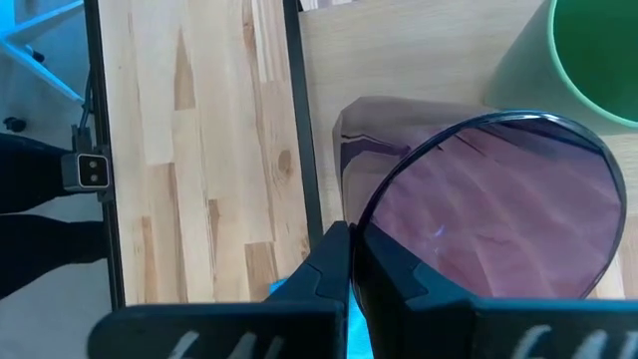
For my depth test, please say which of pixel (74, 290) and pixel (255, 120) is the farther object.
Pixel (74, 290)
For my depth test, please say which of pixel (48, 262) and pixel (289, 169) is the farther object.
Pixel (48, 262)
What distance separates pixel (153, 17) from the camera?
About 45.4 centimetres
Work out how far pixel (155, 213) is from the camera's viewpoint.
About 44.6 centimetres
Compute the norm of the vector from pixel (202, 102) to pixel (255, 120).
About 8.1 centimetres
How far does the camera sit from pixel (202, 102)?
About 44.1 centimetres
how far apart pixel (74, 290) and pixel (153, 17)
About 136.2 centimetres
